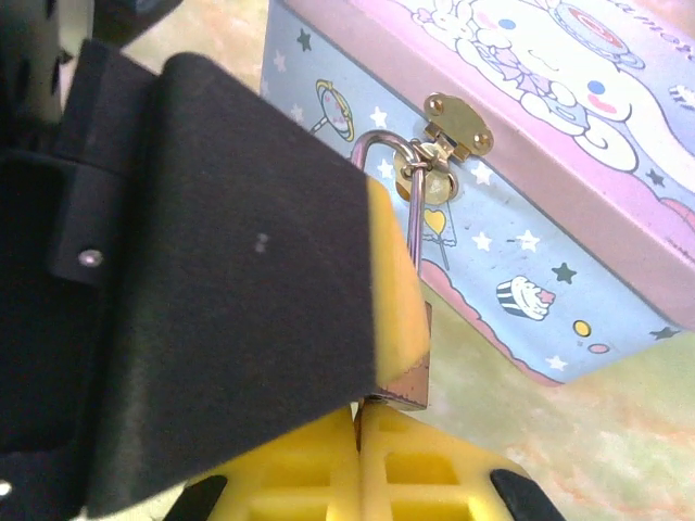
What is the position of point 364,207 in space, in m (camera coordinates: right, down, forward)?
(0.002, -0.009, 0.069)

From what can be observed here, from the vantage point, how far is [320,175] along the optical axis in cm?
6.6

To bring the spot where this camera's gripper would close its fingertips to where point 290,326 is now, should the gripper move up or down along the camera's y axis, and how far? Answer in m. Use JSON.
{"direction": "up", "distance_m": 0.028}

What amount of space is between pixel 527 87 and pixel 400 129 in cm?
3.9

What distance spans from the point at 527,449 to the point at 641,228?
0.093 meters

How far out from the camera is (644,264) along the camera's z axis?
105mm

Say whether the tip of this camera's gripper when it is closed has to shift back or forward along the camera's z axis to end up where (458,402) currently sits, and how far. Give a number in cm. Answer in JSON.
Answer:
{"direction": "forward", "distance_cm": 6.3}

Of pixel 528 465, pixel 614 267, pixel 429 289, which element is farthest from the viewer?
pixel 429 289

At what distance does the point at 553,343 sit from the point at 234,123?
0.425ft

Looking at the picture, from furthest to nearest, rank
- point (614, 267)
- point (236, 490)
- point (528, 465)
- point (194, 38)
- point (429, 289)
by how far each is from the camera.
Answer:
point (194, 38), point (429, 289), point (528, 465), point (614, 267), point (236, 490)

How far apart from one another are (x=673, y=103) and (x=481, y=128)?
0.071 meters

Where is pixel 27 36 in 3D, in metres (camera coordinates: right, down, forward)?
(-0.037, -0.026, 0.048)

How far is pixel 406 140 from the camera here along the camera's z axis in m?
0.136

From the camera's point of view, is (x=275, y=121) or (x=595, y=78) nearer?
(x=275, y=121)

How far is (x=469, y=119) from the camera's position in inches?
4.55

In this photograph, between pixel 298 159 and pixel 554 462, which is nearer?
pixel 298 159

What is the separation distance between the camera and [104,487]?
0.137 ft

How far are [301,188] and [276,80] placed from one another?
0.410 feet

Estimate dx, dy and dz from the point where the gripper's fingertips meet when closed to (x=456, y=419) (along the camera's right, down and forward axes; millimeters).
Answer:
(37, 21, 60)

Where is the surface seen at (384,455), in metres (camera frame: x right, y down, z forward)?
(0.006, 0.032, 0.070)

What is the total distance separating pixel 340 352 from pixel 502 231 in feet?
0.296

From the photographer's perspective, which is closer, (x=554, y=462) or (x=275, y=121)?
(x=275, y=121)

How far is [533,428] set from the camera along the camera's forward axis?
0.157 m

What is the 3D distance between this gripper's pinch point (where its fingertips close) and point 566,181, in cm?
7.9

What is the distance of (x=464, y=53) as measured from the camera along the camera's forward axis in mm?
120

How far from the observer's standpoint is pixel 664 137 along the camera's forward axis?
12.2 centimetres

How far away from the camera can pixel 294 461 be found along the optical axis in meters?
0.072
